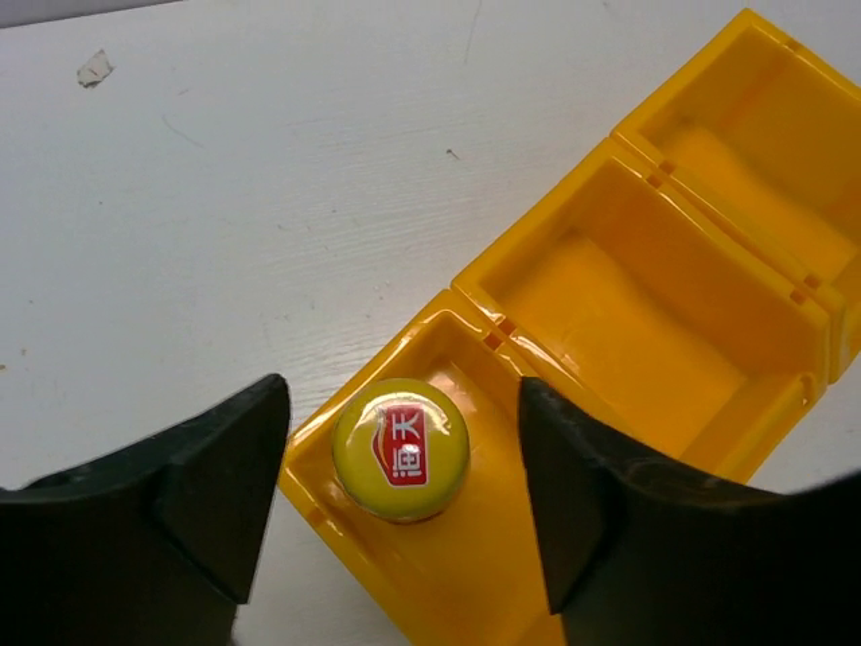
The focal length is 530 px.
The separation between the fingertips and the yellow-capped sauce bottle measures 0.028 metres.
